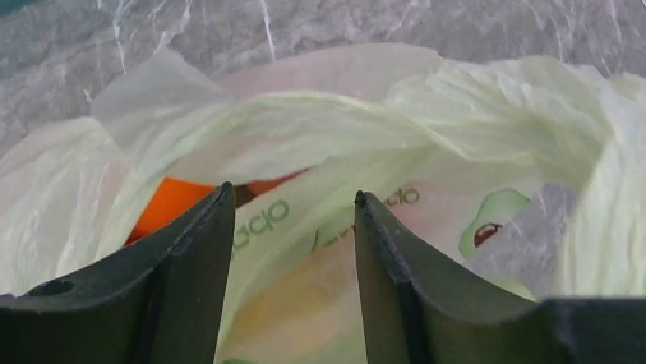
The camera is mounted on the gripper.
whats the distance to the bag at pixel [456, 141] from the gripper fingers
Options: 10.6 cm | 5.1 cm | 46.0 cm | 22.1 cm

5.1 cm

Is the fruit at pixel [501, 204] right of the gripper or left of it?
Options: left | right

right

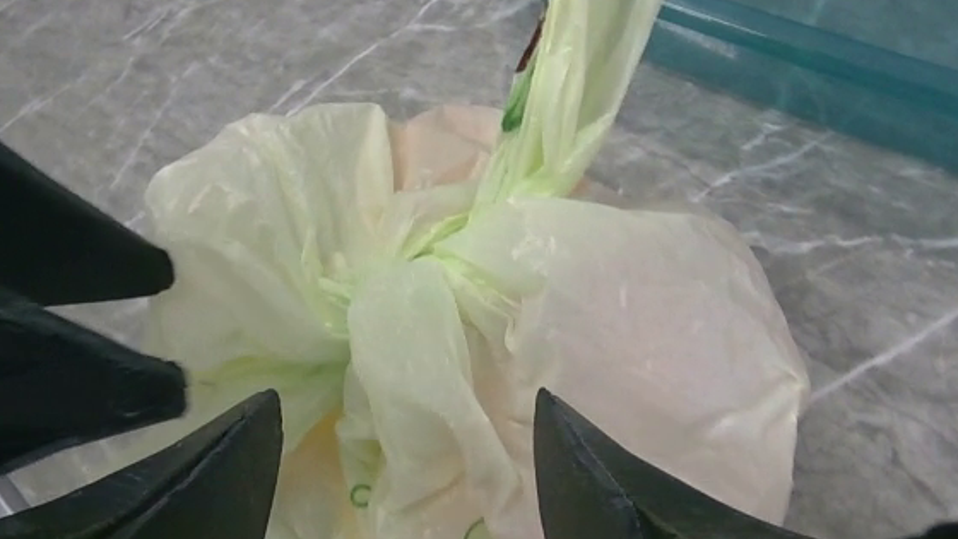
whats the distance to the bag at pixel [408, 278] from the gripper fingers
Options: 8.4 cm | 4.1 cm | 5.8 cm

5.8 cm

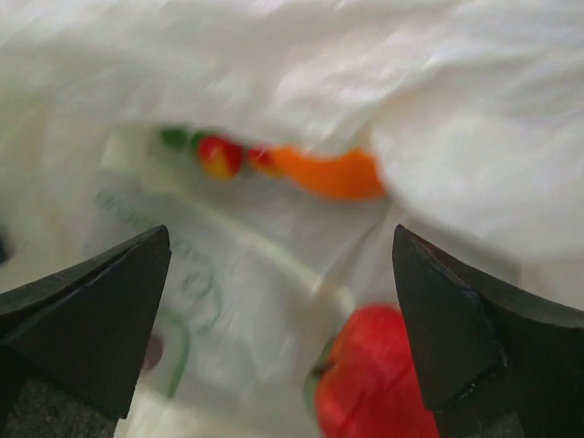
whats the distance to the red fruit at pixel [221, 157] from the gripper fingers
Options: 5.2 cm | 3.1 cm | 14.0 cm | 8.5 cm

8.5 cm

